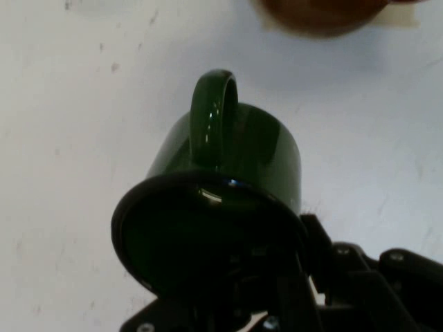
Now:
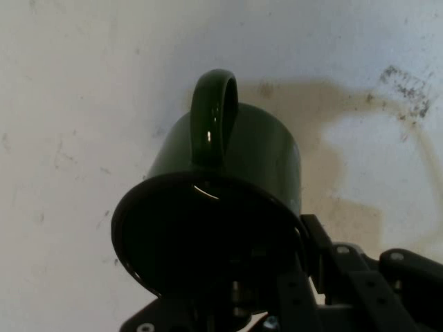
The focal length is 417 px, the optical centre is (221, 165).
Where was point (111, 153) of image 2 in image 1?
[104, 257]
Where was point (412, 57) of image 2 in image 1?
[308, 193]
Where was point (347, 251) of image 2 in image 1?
on the gripper
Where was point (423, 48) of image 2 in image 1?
[314, 187]
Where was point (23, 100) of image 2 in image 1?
[42, 219]
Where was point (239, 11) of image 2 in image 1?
hidden
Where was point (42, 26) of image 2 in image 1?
[65, 168]
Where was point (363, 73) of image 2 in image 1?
hidden
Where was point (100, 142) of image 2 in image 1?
[96, 249]
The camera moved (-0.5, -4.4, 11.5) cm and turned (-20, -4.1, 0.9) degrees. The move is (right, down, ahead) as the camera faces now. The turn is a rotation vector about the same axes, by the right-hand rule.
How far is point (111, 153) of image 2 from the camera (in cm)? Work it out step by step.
In image 1: (104, 257)
Lens distortion: small
With the camera's turn undone = (104, 257) rotated by (20, 4.1, -0.9) degrees = (138, 111)
Disparity in y = 111 - 153 = -42 px
Pixels from centre = 111 - 165 = -54 px
Depth = (focal length * move down - pixels from centre * move ahead) / disparity = (417 * (-4.4) - (-54) * 11.5) / (-42) = (-1834.8 - (-621)) / (-42) = -1213.8 / (-42) = 28.9 cm
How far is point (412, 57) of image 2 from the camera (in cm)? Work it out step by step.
In image 1: (308, 193)
Lens distortion: small
With the camera's turn undone = (308, 193) rotated by (20, 4.1, -0.9) degrees = (343, 42)
Disparity in x = 343 - 412 = -69 px
Pixels from centre = 343 - 221 = 122 px
Depth = (focal length * move right - pixels from centre * move ahead) / disparity = (417 * (-0.5) - 122 * 11.5) / (-69) = (-208.5 - 1403) / (-69) = -1611.5 / (-69) = 23.4 cm
